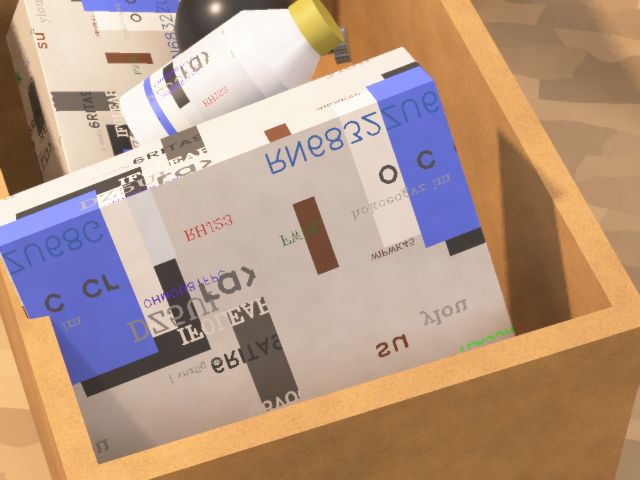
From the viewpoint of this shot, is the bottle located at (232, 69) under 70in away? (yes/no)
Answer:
Yes
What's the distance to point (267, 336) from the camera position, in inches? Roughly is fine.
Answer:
Its depth is about 32in.
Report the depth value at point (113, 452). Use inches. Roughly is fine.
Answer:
Maybe 32in.
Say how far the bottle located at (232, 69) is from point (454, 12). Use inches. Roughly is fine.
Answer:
That's roughly 4in.
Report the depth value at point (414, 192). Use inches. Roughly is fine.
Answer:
Depth: 32in.
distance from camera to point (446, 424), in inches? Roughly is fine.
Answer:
Depth: 31in.
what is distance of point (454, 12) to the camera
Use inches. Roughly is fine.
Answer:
35in from the camera.
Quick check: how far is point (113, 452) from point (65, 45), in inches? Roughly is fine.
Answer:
10in
